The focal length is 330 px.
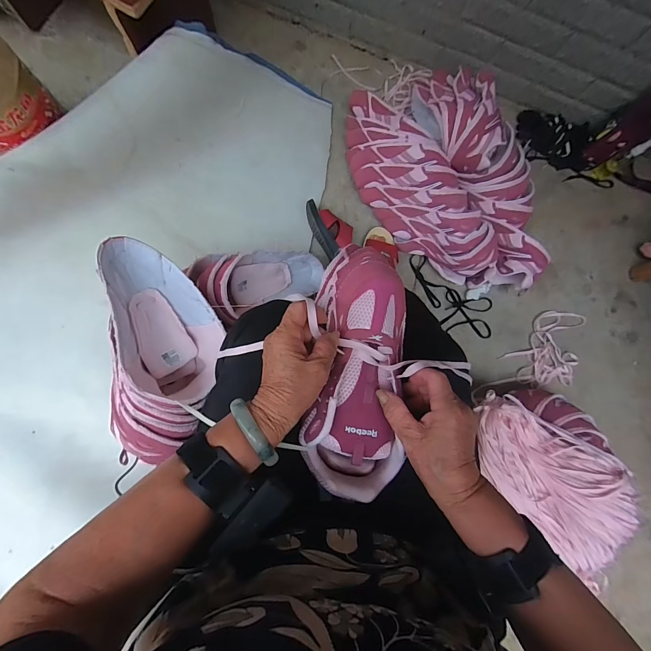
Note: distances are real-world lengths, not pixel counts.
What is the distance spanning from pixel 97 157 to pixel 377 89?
0.69 metres

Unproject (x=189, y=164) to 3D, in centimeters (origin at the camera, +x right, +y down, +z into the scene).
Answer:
(-31.9, -37.8, 76.4)

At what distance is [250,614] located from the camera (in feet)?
0.70

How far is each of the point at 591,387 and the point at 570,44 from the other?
82.8cm

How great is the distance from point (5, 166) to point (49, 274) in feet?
0.68

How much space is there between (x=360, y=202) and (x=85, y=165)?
1.899ft

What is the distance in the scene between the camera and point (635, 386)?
2.864 ft

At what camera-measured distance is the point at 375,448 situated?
0.33 meters

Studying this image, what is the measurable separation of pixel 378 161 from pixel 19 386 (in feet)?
3.06

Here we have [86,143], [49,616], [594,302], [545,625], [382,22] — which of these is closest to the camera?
[49,616]

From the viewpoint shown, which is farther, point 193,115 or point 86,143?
point 193,115

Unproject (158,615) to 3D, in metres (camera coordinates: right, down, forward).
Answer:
(-0.136, 0.236, 0.264)

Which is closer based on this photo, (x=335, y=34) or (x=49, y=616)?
(x=49, y=616)

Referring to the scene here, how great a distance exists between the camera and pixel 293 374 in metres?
0.29

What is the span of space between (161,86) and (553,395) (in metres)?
1.08

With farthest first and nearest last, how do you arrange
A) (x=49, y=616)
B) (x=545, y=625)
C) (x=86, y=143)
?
(x=86, y=143)
(x=545, y=625)
(x=49, y=616)

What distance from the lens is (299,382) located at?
286mm

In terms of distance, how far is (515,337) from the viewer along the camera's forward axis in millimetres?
855

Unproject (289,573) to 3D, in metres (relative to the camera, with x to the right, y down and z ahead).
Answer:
(-0.030, 0.209, 0.274)

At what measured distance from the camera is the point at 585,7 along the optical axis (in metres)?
0.63

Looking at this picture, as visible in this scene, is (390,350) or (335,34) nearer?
(390,350)

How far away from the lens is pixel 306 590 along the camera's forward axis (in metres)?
0.26

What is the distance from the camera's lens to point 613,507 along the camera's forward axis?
0.61 metres
